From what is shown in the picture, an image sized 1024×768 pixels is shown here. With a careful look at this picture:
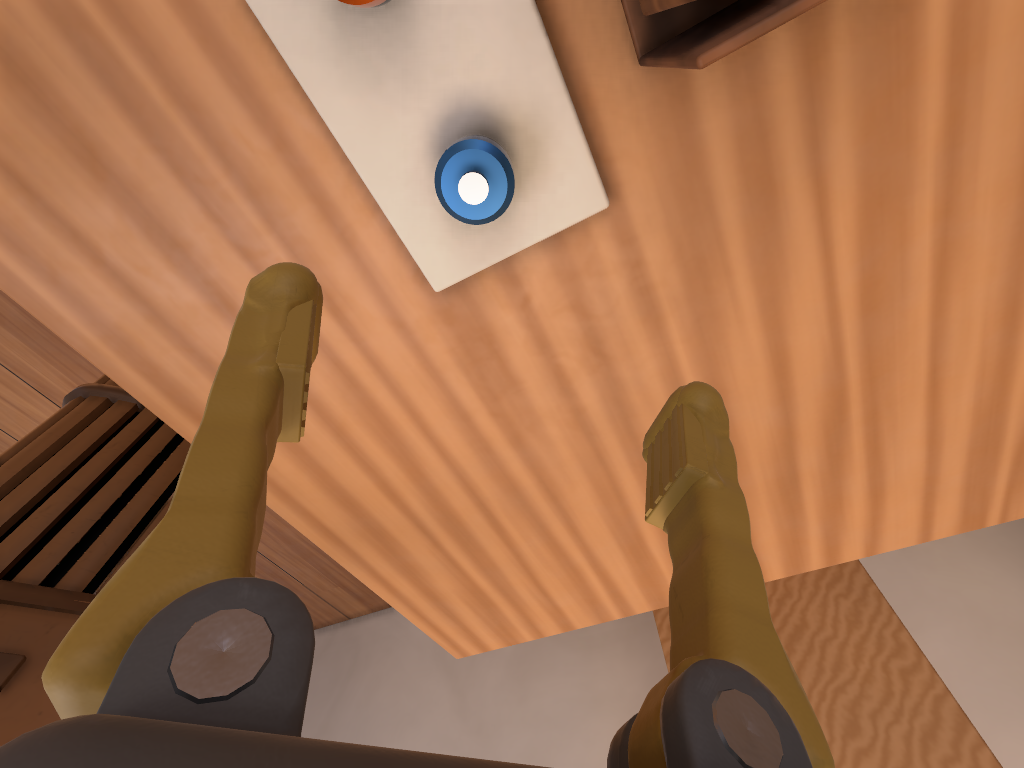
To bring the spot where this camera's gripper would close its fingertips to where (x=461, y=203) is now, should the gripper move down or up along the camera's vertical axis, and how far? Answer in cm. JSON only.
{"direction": "up", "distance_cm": 9.4}

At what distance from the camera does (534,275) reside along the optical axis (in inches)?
12.81

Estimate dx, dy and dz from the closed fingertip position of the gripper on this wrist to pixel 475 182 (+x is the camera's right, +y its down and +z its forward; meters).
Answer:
(-0.016, -0.101, 0.105)

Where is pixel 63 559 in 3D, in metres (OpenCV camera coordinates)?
(-0.490, 0.192, 0.502)

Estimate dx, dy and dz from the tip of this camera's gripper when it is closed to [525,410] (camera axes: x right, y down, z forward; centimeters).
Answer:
(1.5, 2.8, 26.0)

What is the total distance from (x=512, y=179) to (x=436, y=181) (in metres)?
0.041

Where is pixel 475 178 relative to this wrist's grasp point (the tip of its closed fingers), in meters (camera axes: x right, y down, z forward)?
(-0.016, -0.102, 0.104)

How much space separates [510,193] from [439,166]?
0.040 m

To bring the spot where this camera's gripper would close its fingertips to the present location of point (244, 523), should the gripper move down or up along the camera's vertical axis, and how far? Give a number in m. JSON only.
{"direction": "down", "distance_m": 0.025}

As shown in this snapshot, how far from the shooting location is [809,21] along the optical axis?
9.59 inches

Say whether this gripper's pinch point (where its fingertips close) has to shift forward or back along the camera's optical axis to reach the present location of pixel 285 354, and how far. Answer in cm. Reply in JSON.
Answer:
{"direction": "back", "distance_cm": 4.3}

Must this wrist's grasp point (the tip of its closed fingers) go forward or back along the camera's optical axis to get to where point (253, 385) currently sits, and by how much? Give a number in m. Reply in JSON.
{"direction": "back", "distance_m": 0.051}

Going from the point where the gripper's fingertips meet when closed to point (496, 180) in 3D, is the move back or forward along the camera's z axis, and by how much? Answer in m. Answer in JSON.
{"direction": "forward", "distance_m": 0.111}

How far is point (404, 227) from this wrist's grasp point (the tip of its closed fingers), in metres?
0.196

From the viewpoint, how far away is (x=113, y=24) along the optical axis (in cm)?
24.4

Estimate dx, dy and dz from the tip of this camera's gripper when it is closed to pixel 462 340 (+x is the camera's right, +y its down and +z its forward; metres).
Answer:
(-0.035, -0.029, 0.220)

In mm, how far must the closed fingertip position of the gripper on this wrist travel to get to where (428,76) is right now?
200

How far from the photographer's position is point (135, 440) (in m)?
0.623

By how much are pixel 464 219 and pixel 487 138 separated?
44 millimetres

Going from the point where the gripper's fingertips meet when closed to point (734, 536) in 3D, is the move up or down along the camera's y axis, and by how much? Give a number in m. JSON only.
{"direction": "down", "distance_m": 0.037}
